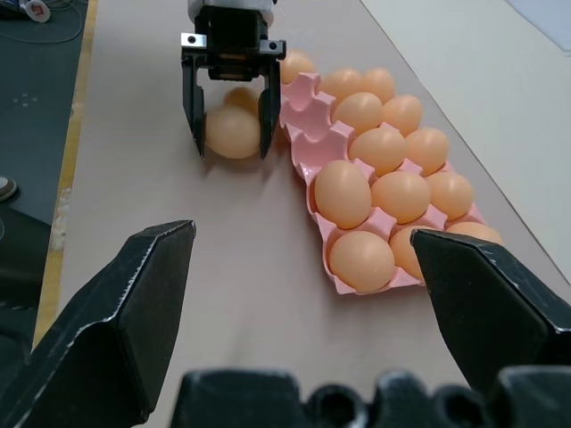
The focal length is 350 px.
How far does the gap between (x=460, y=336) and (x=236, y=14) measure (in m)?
0.263

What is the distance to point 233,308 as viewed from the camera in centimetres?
22.3

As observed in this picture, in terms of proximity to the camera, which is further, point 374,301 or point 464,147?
point 464,147

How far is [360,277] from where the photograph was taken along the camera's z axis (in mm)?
212

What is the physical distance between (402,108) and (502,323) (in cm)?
27.7

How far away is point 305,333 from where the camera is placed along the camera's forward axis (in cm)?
22.2

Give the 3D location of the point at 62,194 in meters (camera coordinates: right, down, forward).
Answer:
(-0.157, -0.014, 0.252)

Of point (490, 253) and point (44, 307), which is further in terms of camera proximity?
point (44, 307)

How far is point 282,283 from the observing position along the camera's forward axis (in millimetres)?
242

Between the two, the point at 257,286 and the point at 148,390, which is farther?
the point at 257,286

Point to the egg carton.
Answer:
[308,160]

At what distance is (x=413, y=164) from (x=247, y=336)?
18.5cm

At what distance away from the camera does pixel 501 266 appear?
2.68 inches

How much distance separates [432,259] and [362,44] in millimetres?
436

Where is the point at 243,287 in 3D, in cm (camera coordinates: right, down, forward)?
(-2.4, 4.9, 23.4)

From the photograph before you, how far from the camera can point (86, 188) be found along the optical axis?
261 mm

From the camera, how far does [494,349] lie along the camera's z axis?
68 mm

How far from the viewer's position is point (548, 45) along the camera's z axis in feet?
1.758
